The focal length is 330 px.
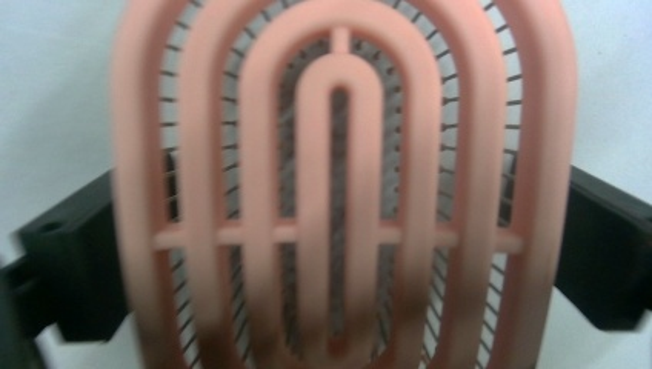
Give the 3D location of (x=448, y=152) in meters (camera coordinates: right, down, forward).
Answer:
(0.034, -0.009, 0.093)

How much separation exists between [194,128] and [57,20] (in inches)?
2.39

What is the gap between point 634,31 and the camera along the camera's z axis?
0.090 m

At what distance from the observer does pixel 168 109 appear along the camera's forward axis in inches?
3.27

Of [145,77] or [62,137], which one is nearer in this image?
[145,77]

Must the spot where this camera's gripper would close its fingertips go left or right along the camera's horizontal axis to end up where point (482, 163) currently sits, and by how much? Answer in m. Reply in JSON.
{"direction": "right", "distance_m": 0.021}

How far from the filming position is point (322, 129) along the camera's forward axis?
0.057 m

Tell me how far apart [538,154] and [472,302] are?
0.027 m

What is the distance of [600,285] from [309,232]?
0.054 m

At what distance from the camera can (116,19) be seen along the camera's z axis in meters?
0.082

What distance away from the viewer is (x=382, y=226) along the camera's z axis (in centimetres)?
6.1

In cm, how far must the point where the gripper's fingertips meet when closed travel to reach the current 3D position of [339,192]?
1.8

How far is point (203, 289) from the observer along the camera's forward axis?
0.184 feet

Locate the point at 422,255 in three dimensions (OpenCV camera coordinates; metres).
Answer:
(0.017, 0.013, 0.059)

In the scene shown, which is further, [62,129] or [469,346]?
[62,129]

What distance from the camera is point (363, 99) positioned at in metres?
0.057

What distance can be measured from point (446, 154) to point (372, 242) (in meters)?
0.045

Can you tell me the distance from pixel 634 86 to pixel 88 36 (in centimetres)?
14.6

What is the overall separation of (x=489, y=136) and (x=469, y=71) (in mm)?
11

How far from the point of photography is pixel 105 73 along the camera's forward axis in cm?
8.4

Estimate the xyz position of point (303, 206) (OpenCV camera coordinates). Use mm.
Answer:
(-4, 4, 60)

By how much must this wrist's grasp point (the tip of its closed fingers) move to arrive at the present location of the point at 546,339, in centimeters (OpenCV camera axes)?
(6.7, 5.5, 0.1)

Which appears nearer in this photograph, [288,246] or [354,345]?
[354,345]

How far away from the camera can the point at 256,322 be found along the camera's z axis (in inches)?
2.49

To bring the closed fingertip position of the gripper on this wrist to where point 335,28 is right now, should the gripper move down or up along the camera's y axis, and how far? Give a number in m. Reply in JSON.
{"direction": "up", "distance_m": 0.022}
